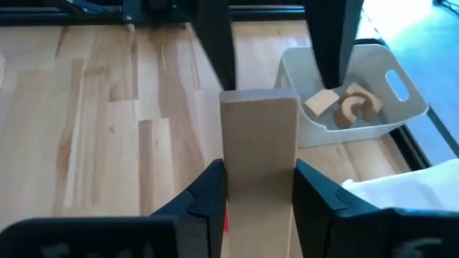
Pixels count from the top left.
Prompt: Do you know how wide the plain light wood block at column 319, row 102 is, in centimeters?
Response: 2.9 centimeters

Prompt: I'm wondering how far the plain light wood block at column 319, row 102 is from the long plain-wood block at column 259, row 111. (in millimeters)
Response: 320 millimeters

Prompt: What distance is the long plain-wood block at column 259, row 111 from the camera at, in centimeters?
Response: 8.9 centimeters

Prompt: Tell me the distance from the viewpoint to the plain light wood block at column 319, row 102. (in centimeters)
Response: 37.9 centimeters

